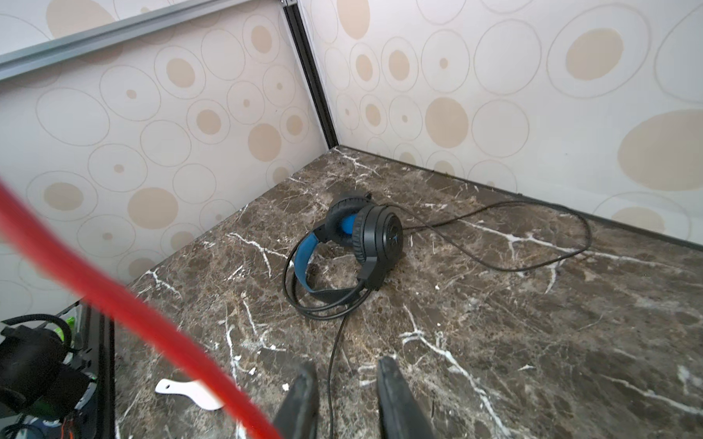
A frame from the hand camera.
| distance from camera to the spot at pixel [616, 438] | 0.241m |
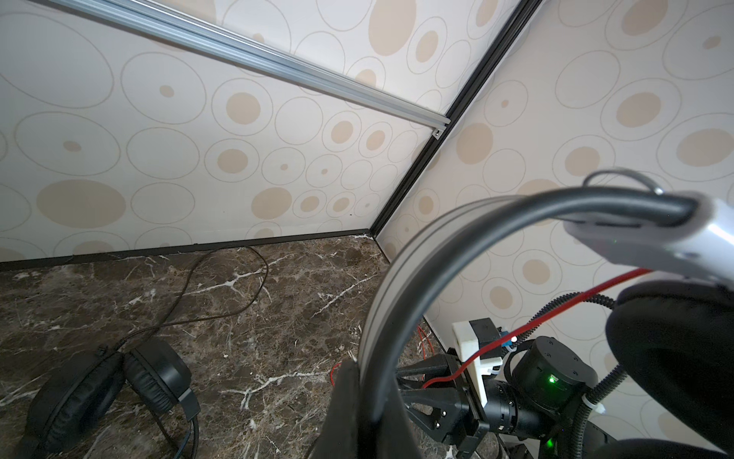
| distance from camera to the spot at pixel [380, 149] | 0.721m |
